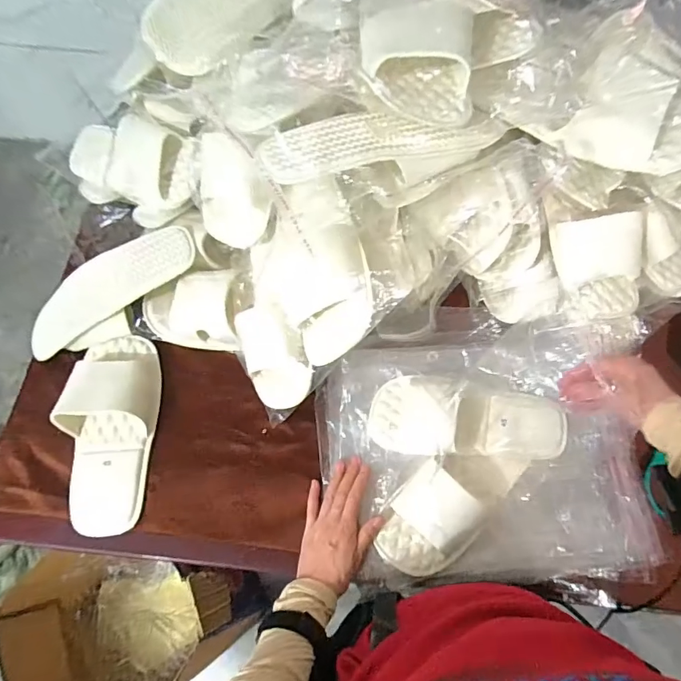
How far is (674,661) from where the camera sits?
38.14 inches

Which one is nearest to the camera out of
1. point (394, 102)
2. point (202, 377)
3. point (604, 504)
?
point (394, 102)

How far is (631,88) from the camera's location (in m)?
0.418

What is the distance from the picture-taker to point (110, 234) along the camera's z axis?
75.9 cm

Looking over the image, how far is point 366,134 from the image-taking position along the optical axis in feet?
1.479

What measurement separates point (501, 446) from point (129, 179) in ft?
2.075

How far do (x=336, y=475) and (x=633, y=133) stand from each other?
508 mm

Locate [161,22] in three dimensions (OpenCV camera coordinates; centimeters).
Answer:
(-23.7, -42.9, 69.1)

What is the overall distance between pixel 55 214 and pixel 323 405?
58.7 centimetres

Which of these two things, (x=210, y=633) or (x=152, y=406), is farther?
(x=210, y=633)

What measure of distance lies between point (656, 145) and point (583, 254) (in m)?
0.127

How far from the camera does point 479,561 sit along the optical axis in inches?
18.94

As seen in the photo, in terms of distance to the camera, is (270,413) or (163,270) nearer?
(270,413)

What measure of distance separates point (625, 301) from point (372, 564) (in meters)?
0.452

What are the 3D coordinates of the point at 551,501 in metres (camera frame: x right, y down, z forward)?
(0.260, 0.198, 0.486)

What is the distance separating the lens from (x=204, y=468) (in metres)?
0.604

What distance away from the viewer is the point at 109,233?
76.0 cm

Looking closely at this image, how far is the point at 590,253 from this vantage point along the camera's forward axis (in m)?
0.509

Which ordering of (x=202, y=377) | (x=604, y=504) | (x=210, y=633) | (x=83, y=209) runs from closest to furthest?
(x=604, y=504)
(x=202, y=377)
(x=83, y=209)
(x=210, y=633)

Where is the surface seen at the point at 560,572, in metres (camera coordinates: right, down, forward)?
(0.260, 0.274, 0.456)

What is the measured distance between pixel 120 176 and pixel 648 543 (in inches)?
33.38

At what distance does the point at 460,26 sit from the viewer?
1.535 feet

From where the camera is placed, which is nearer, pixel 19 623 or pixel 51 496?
pixel 51 496
